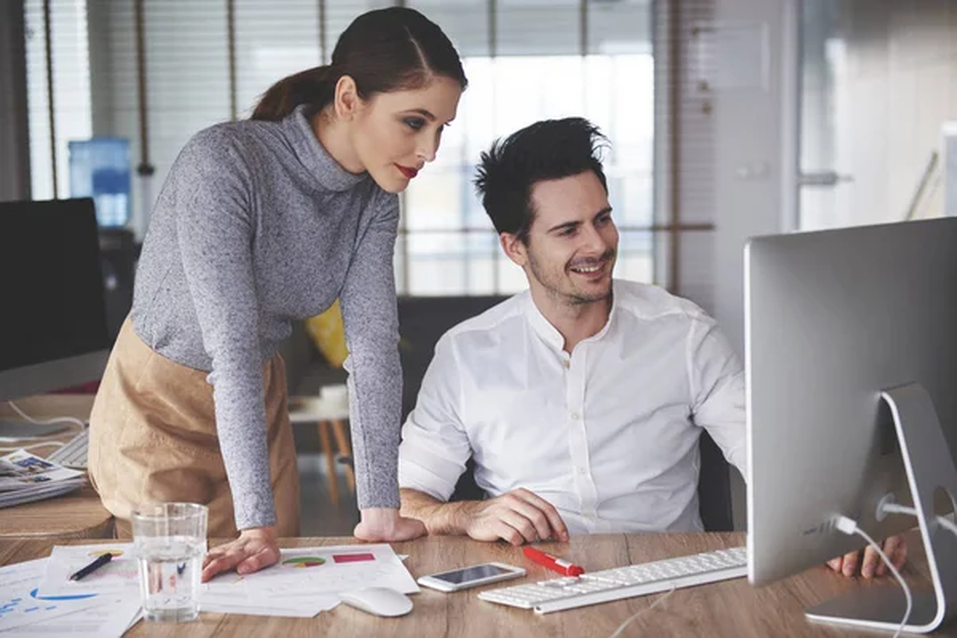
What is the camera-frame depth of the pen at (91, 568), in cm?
218.3
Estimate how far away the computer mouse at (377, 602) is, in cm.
204.4
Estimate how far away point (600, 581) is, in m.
2.11
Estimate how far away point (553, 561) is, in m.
2.19
